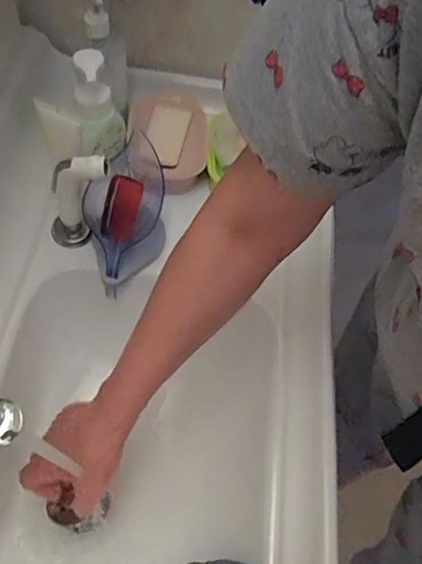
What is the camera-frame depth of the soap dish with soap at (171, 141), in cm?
73.8
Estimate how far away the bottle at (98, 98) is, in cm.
64.9
